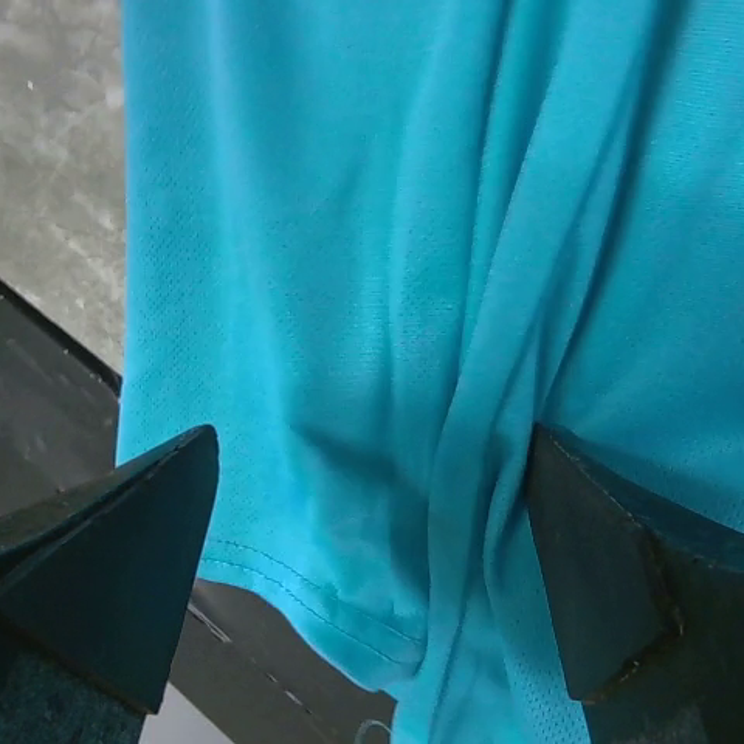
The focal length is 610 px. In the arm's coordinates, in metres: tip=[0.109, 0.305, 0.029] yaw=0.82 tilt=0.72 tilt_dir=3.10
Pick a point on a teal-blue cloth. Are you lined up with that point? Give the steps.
Teal-blue cloth: pixel (431, 228)
Spot straight below the gripper: (381, 435)
Offset right in the picture ≈ 0.011 m
Offset up in the picture ≈ 0.051 m
Picture right, in the arm's axes = (cos(yaw), sin(yaw)) = (cos(0.82), sin(0.82)) = (0.682, 0.731)
Picture up, in the arm's axes = (-sin(yaw), cos(yaw)) = (-0.731, 0.682)
Move = offset right × picture right + offset up × picture up = 0.011 × (0.682, 0.731) + 0.051 × (-0.731, 0.682) = (-0.030, 0.043) m
Target = tip + move = (0.109, 0.305) + (-0.030, 0.043) = (0.079, 0.348) m
Length of the move = √((-0.030)² + 0.043²) = 0.052 m
Lined up (within 0.02 m)? 0.052 ≥ 0.02, so no
